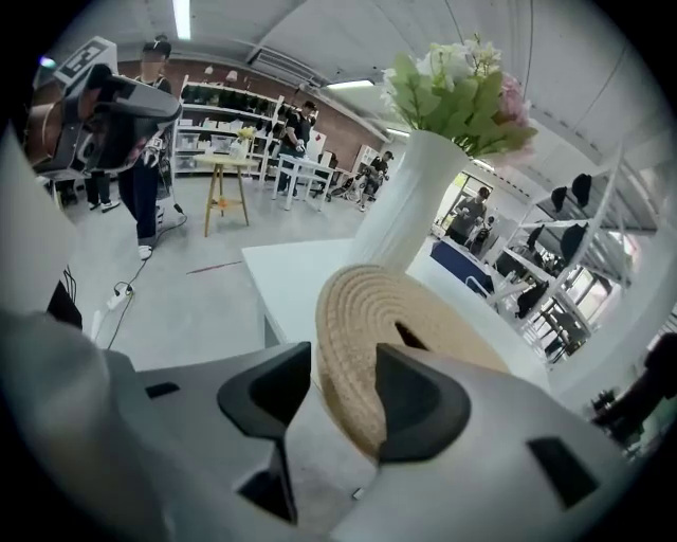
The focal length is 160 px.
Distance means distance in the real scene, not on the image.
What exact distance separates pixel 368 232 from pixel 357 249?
0.03 metres

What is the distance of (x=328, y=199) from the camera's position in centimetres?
359.2

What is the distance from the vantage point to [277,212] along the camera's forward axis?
221.5 cm

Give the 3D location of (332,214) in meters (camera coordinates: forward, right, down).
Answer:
(2.953, -0.201, -1.011)

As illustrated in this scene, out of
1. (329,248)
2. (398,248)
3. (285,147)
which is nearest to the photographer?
(398,248)

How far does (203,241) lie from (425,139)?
69.25 inches

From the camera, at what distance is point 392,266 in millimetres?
194

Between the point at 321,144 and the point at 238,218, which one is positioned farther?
the point at 321,144

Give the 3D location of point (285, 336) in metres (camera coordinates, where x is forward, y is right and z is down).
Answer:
(0.157, -0.062, 0.074)

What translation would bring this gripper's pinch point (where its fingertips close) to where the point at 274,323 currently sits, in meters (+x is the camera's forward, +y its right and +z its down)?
(0.060, -0.071, 0.010)

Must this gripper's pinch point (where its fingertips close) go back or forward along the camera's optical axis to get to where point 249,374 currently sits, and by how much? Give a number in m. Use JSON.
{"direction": "back", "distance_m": 0.055}

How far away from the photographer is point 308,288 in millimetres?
225

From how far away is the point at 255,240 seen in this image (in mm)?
1514

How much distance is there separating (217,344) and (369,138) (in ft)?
20.62

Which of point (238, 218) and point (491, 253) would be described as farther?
point (491, 253)

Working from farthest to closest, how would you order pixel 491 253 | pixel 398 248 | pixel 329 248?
1. pixel 491 253
2. pixel 329 248
3. pixel 398 248

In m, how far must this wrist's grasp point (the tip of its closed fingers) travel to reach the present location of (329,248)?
0.25

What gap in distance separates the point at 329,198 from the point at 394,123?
10.239ft

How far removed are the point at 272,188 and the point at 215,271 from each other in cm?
268.4

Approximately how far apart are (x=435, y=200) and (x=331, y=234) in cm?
215.9

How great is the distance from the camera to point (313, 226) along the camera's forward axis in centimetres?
227.0

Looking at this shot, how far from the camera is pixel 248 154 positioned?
2754 mm

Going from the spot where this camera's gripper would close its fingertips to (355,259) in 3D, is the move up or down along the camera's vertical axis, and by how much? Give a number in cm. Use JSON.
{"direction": "up", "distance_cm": 6.3}

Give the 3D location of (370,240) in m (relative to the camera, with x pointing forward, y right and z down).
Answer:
(0.191, 0.034, -0.032)

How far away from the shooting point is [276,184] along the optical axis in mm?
2445

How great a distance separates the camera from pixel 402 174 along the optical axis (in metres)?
0.16

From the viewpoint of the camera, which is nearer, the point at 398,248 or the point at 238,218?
the point at 398,248
